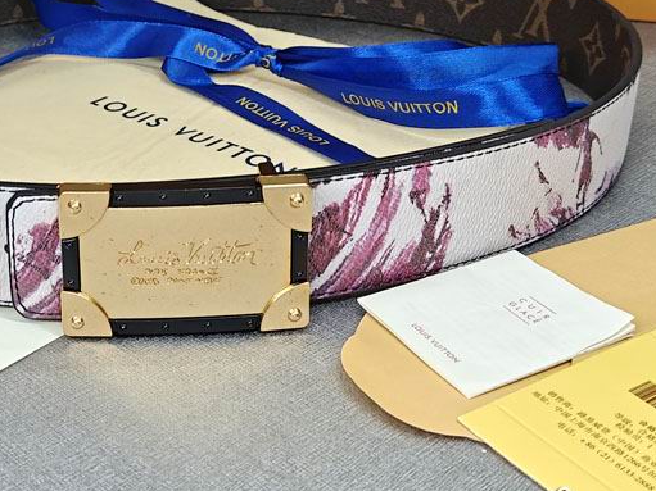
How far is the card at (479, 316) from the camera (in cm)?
37.2
